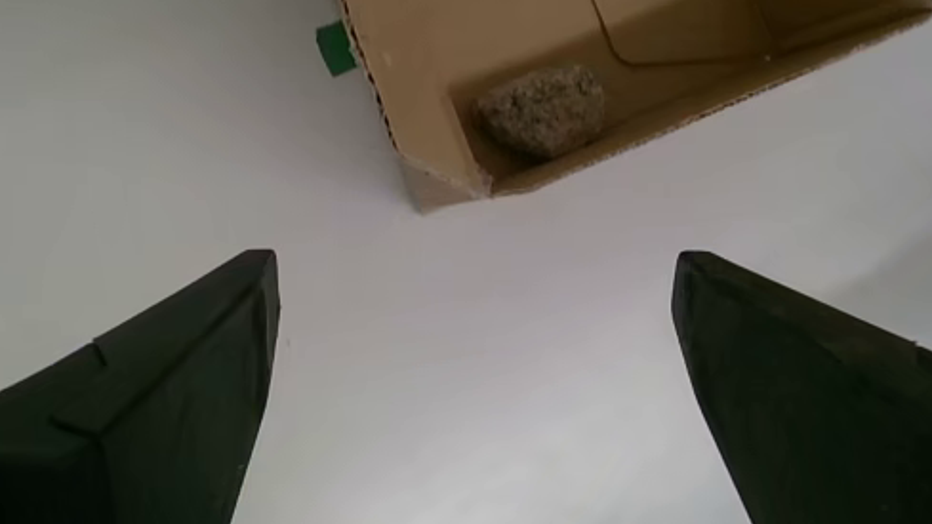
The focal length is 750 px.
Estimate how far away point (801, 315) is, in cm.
8.1
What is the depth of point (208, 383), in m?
0.076
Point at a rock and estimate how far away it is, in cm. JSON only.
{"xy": [547, 113], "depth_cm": 36.7}
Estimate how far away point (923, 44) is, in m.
0.462
